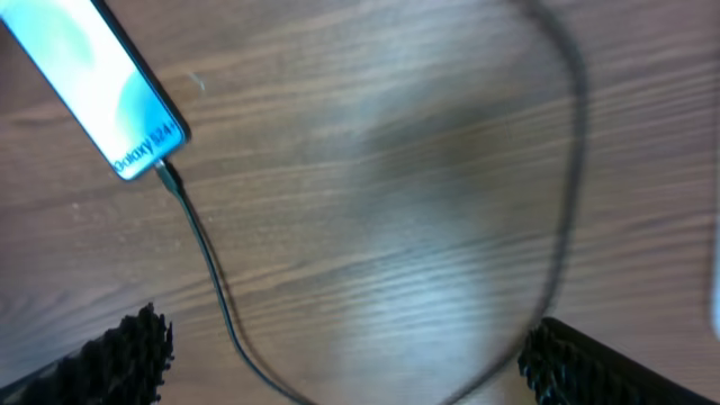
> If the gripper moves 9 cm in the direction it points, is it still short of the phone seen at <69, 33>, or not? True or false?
True
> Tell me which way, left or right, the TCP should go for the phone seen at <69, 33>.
Left
